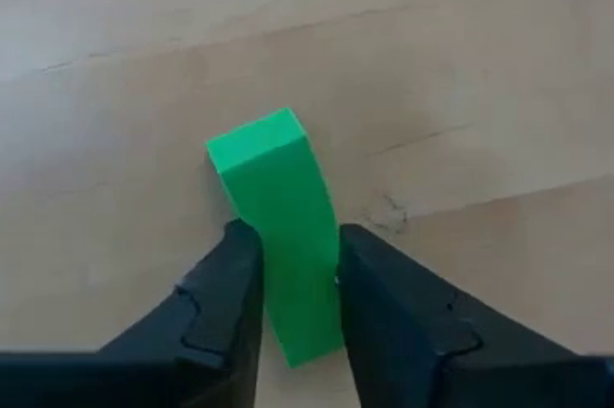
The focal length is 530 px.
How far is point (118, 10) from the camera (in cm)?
10.1
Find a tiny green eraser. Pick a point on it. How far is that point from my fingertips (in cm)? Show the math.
Where the fingertips would meet: pixel (309, 251), depth ≈ 11.0 cm
Tiny green eraser: pixel (270, 183), depth ≈ 9.6 cm
Forward = object depth − fingertip depth = 9.6 − 11.0 = -1.4 cm
Right of the fingertips ≈ -0.8 cm
Down from the fingertips ≈ -1.5 cm
Straight-line distance = √(forward² + right² + down²) = √((-1.4)² + (-0.8)² + (-1.5)²) = 2.2 cm
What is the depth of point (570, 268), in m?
0.109
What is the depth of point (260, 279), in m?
0.092
